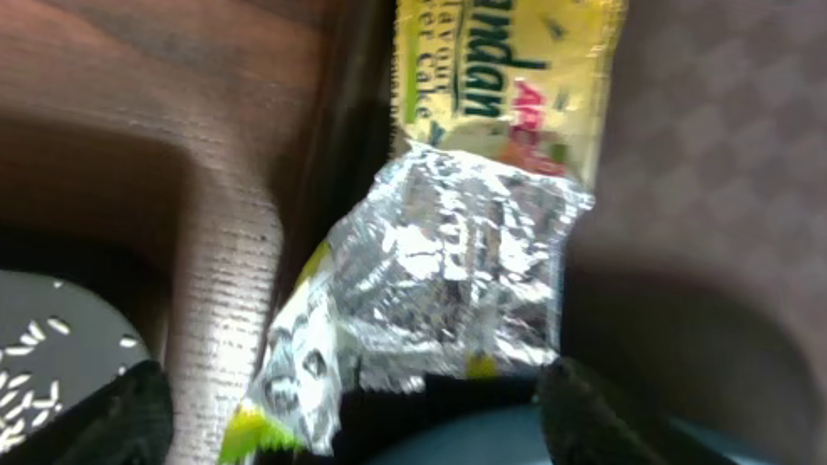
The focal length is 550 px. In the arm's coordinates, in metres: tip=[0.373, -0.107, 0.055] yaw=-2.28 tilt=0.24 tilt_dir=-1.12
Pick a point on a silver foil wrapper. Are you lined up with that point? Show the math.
Silver foil wrapper: at (426, 294)
Spot straight below the gripper: (335, 317)
Gap right in the picture: about 0.024 m
Gap up in the picture: about 0.000 m
Picture right, in the arm's axes = (cos(yaw), sin(yaw)) = (cos(-2.28), sin(-2.28)) = (-0.651, -0.759)
Picture up, in the arm's axes = (-sin(yaw), cos(yaw)) = (0.759, -0.651)
Move = gap right * picture right + gap up * picture up = 0.024 * (-0.651, -0.759) + 0.000 * (0.759, -0.651) = (-0.016, -0.018) m
Target = tip + move = (0.373, -0.107) + (-0.016, -0.018) = (0.357, -0.125) m
Distance to move = sqrt((-0.016)^2 + (-0.018)^2) = 0.024 m
Lined up (within 0.02 m)? 0.024 >= 0.02, so no
